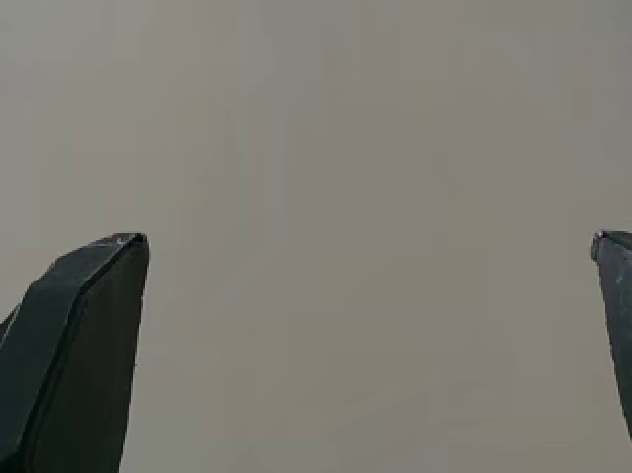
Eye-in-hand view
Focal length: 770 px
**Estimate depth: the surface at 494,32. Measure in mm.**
353 mm

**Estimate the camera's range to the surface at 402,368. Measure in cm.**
20.1 cm

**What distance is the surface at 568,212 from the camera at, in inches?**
10.0 in

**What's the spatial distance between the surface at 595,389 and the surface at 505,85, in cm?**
15.5 cm

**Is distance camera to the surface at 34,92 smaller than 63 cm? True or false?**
true

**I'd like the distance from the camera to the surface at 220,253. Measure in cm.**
22.9 cm

